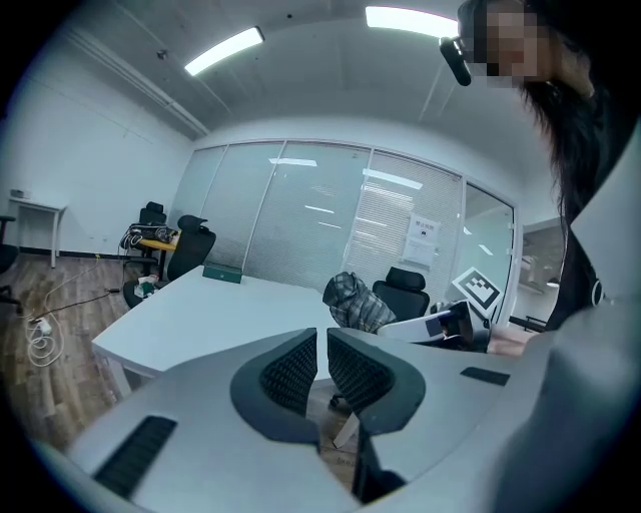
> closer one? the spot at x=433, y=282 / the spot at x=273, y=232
The spot at x=433, y=282 is in front.
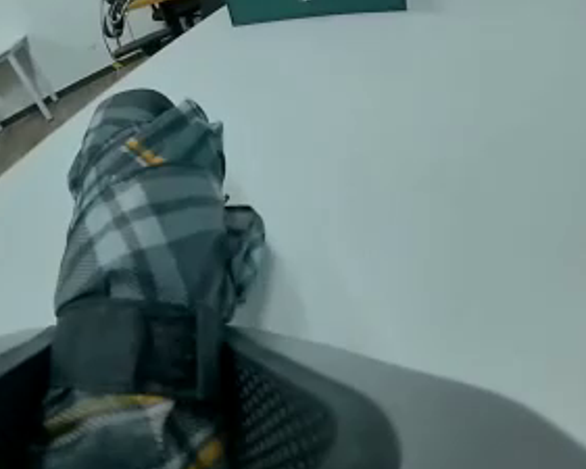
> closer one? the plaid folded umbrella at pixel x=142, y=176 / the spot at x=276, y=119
The plaid folded umbrella at pixel x=142, y=176 is in front.
